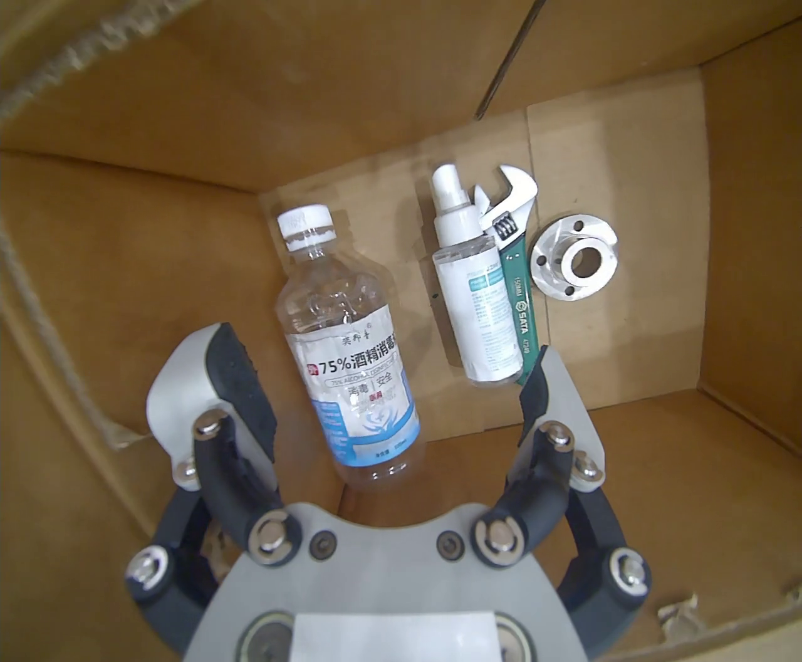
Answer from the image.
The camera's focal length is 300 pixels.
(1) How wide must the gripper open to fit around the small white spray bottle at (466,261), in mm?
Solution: roughly 42mm
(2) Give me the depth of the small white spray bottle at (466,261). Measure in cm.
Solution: roughly 19.7cm
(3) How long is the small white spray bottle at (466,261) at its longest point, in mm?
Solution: roughly 155mm
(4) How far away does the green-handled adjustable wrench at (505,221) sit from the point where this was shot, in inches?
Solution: roughly 7.9in
